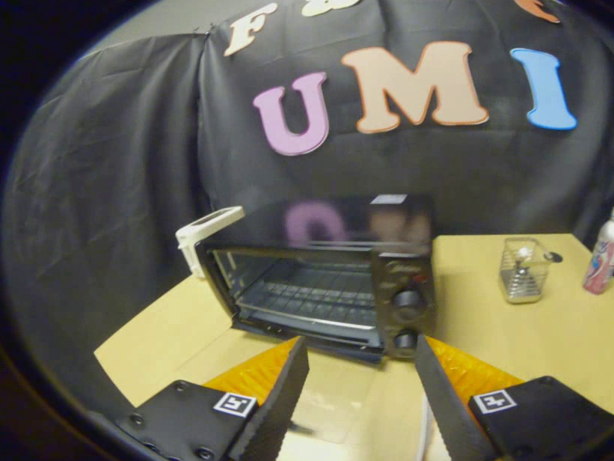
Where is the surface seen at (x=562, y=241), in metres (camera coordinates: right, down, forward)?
(0.638, 0.019, 0.369)

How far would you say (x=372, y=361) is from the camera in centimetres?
25.4

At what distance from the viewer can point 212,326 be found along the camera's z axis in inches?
17.46

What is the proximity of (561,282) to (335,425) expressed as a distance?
0.48 meters

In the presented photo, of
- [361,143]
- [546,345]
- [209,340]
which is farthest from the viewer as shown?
[361,143]

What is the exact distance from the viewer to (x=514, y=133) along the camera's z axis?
407 millimetres

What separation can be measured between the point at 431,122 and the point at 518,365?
63.9 centimetres

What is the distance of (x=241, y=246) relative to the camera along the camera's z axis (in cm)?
29.9

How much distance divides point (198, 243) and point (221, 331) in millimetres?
209

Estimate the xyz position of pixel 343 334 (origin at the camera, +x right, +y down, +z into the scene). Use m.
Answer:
(0.043, 0.161, 0.302)

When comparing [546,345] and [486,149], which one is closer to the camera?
[546,345]

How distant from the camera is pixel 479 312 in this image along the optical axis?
293 millimetres

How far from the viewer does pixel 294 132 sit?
772 millimetres

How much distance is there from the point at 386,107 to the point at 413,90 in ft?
0.32

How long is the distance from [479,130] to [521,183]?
0.20m

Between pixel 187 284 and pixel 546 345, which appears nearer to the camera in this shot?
pixel 546 345

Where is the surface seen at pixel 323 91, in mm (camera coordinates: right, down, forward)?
(21, -493, 649)

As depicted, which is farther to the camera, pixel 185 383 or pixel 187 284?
pixel 187 284

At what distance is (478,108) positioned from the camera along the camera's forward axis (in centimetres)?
43.4

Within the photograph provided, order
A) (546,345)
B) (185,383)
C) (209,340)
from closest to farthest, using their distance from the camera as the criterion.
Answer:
(185,383) < (546,345) < (209,340)

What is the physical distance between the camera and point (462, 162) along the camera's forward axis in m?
0.52

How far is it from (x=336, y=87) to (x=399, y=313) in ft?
2.35

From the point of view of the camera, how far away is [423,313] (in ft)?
0.67
